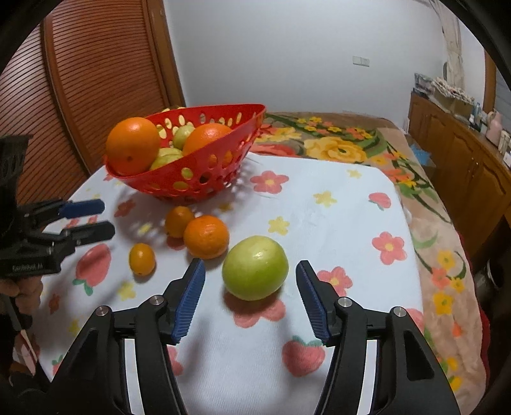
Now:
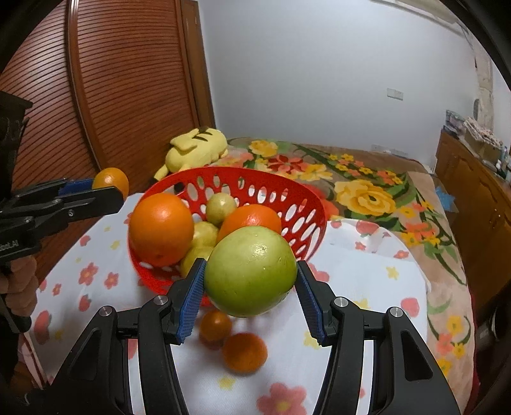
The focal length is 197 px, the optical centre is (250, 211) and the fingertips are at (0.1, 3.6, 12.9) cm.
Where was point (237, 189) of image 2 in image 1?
[199, 123]
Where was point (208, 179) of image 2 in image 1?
[174, 120]
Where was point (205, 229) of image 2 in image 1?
[171, 150]
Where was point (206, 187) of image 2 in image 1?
[173, 126]
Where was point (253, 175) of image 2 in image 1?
[212, 110]
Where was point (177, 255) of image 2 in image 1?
[146, 158]
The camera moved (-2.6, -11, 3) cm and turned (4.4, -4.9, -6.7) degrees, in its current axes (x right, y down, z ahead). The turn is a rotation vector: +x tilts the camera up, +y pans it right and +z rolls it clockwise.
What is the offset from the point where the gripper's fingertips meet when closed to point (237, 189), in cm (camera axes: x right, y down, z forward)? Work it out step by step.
In image 1: (199, 123)
Lens distortion: too large to triangulate
Estimated depth ≈ 32.8 cm
Right of the camera = (x - centre x) × depth / focal length = (237 - 250) × 32.8 / 197 = -2.2 cm
Down from the camera = (y - centre y) × depth / focal length = (189 - 211) × 32.8 / 197 = -3.7 cm
From the fingertips = (right, down, depth) - fingertips = (-2.2, -3.7, 32.8) - (0.1, 3.6, 12.9) = (-2.3, -7.3, 19.9) cm
If I closed now, would that point be between the fingertips? no
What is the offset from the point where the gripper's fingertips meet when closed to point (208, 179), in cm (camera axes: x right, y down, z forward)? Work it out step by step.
In image 1: (174, 120)
Lens distortion: too large to triangulate
Estimated depth ≈ 32.2 cm
Right of the camera ≈ -7.1 cm
Down from the camera ≈ -5.3 cm
From the fingertips = (right, down, depth) - fingertips = (-7.1, -5.3, 32.2) - (0.1, 3.6, 12.9) = (-7.2, -8.9, 19.3) cm
If I closed now, would that point be between the fingertips? no
